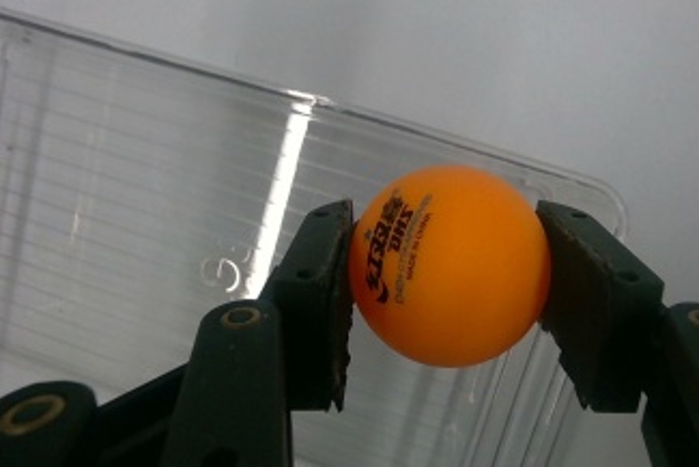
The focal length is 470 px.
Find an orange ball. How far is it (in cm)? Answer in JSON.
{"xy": [450, 250], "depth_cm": 7.2}
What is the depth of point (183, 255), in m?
0.212
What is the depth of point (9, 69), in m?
0.215
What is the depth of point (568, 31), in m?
0.182
